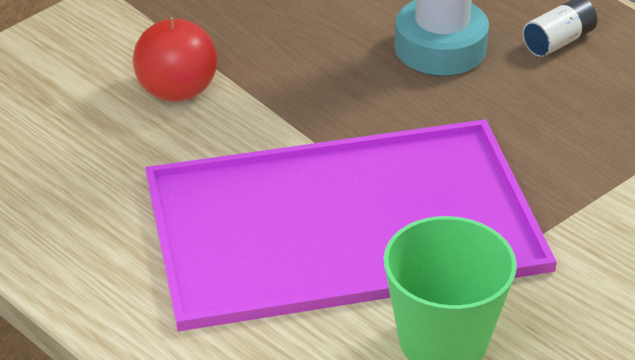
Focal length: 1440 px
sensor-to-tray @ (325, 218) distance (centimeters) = 110.0
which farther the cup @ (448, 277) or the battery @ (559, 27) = battery
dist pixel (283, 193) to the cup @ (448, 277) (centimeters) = 17.1
